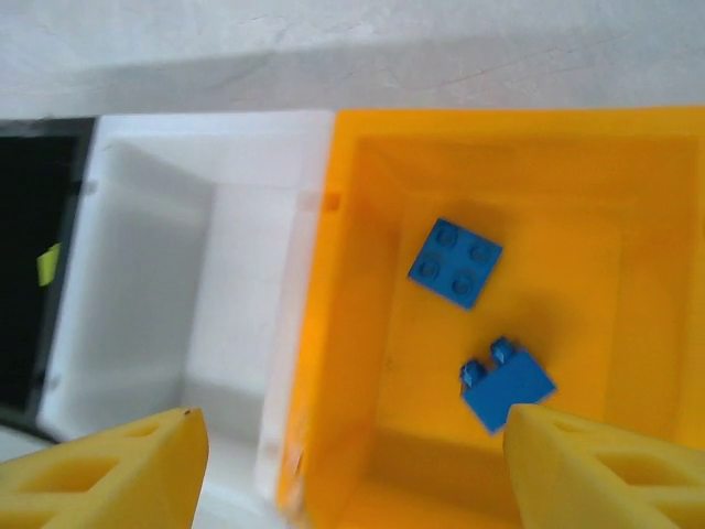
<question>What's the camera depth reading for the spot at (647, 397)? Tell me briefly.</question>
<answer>Around 13.8 cm.</answer>
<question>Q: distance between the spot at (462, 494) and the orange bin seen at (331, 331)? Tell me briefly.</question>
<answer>Close to 11.1 cm.</answer>
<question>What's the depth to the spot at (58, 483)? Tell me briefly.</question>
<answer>Close to 6.9 cm.</answer>
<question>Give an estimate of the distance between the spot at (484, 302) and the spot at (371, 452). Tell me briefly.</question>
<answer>roughly 9.0 cm</answer>
